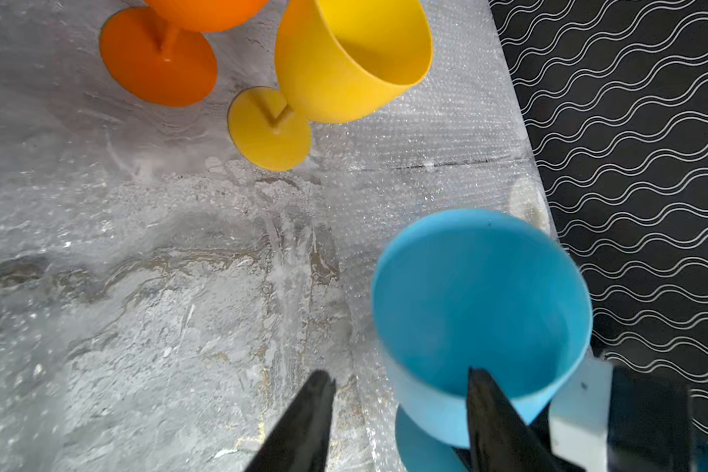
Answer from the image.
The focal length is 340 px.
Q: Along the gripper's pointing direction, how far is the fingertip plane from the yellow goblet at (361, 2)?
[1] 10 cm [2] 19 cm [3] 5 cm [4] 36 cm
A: 2
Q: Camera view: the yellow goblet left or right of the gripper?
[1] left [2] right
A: 1
